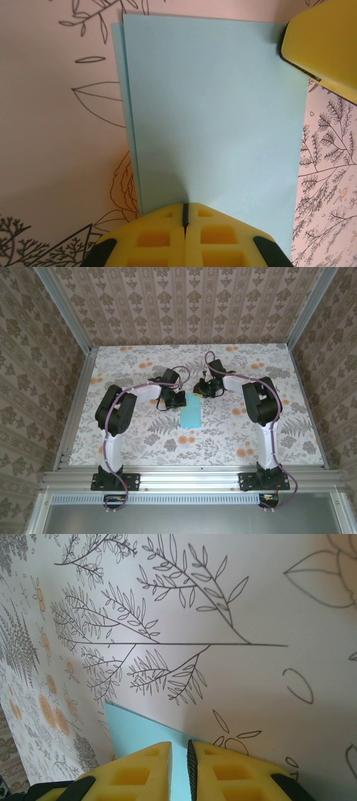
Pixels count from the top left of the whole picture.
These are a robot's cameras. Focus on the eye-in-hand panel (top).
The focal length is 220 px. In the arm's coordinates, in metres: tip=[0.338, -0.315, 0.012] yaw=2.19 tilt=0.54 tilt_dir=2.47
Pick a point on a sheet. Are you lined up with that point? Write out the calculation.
Sheet: pixel (212, 112)
Spot straight below the gripper: (183, 212)
Offset right in the picture ~ 0.014 m
Offset up in the picture ~ 0.043 m
Picture right, in the arm's axes = (cos(yaw), sin(yaw)) = (cos(2.19), sin(2.19)) = (-0.580, 0.814)
Picture up, in the arm's axes = (-sin(yaw), cos(yaw)) = (-0.814, -0.580)
Move = offset right * picture right + offset up * picture up = 0.014 * (-0.580, 0.814) + 0.043 * (-0.814, -0.580) = (-0.043, -0.014) m
New position = tip + move = (0.338, -0.315) + (-0.043, -0.014) = (0.295, -0.329) m
Distance to move = sqrt((-0.043)**2 + (-0.014)**2) = 0.045 m
Lined up (within 0.02 m)? 0.045 >= 0.02, so no
